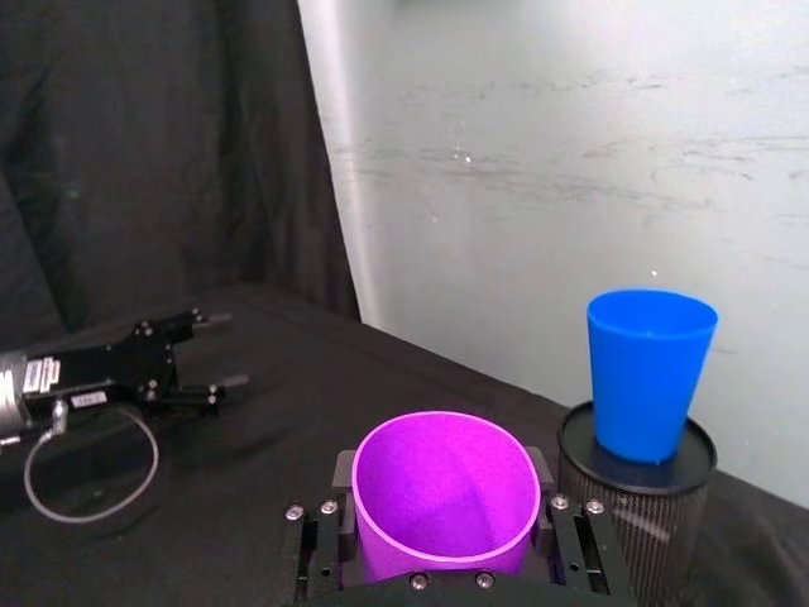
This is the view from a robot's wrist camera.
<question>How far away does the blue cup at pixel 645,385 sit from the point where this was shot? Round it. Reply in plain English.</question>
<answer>Seen from the camera, the blue cup at pixel 645,385 lies at a depth of 0.25 meters.</answer>
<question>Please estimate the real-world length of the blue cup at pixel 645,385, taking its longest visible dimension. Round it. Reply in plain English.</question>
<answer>The real-world length of the blue cup at pixel 645,385 comes to approximately 0.09 meters.</answer>
